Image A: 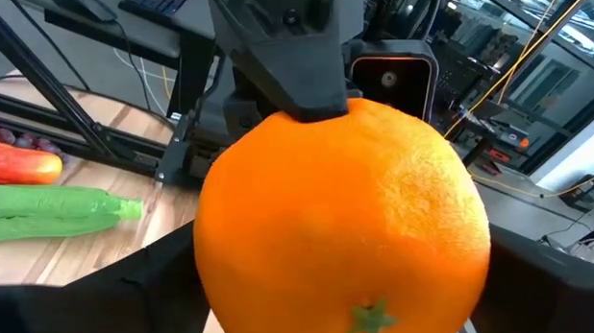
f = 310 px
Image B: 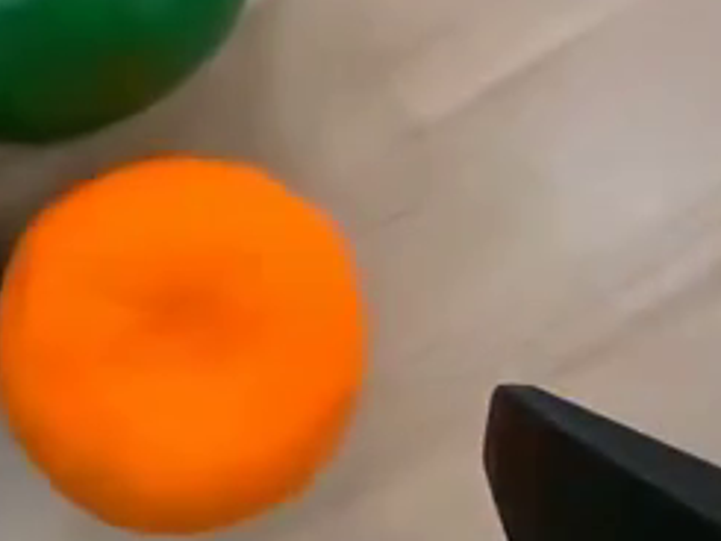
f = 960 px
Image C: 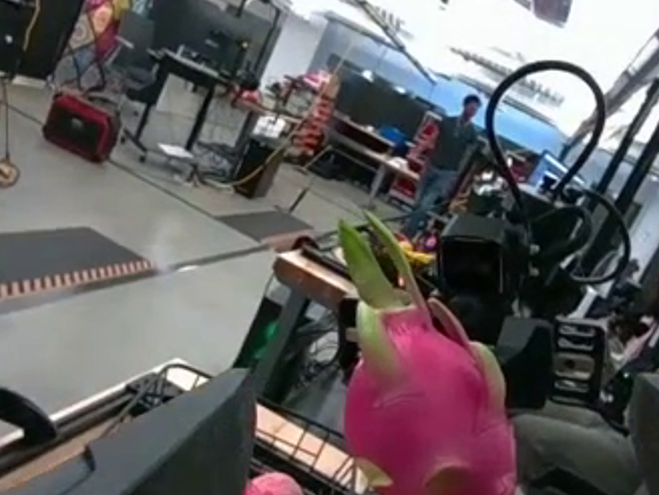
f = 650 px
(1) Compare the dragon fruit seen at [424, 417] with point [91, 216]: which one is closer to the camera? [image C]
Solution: The dragon fruit seen at [424, 417]
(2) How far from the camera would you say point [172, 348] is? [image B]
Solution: About 17.5 centimeters
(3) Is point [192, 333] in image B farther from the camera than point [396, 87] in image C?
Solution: Nope
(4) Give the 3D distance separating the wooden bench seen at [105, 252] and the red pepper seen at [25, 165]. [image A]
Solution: About 14.4 centimeters
